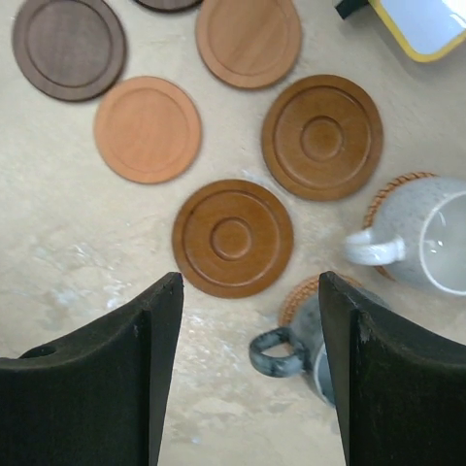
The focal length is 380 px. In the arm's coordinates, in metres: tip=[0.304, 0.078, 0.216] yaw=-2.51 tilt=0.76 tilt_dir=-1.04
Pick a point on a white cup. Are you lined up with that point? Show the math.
White cup: pixel (443, 235)
Where the gripper would land, going straight down: (233, 224)
Offset right in the picture ~ 0.195 m
Offset up in the picture ~ -0.011 m
Picture right, in the arm's axes = (cos(yaw), sin(yaw)) = (cos(-2.51), sin(-2.51)) = (-0.807, -0.590)
Picture up, in the arm's axes = (-sin(yaw), cos(yaw)) = (0.590, -0.807)
Move = offset right * picture right + offset up * picture up = 0.195 * (-0.807, -0.590) + (-0.011) * (0.590, -0.807) = (-0.164, -0.106) m
Target = tip + move = (0.304, 0.078) + (-0.164, -0.106) = (0.140, -0.028) m
Length of the move = sqrt((-0.164)**2 + (-0.106)**2) = 0.195 m
Lined up (within 0.02 m)? 0.195 >= 0.02, so no
